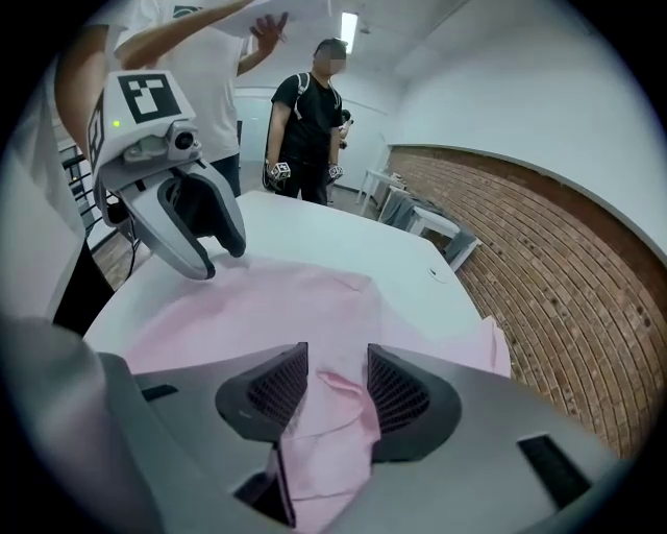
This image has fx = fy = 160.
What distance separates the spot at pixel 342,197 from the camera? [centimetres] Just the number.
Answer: 318.9
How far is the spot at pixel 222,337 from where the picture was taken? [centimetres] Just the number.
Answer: 12.9
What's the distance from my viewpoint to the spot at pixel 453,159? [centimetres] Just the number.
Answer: 132.0
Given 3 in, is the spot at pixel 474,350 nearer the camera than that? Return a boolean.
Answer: False
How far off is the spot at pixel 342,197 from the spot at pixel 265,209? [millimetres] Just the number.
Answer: 3151
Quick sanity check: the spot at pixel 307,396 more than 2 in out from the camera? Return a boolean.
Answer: True
